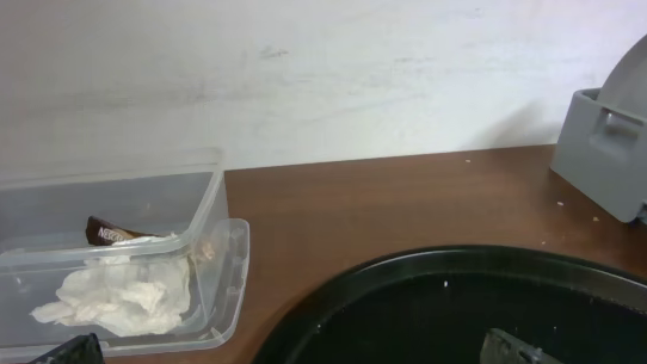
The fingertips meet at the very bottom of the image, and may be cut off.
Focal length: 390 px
Operator question: is the black tray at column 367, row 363 to the gripper's left in this view?
A: No
B: Yes
A

To line the tool tip up with the black tray, do you move up or down in the image?
A: down
B: up
A

Work out how far the black tray is from the camera's viewpoint.
A: 18.7 inches
B: 11.3 inches
C: 31.1 inches
D: 6.8 inches
B

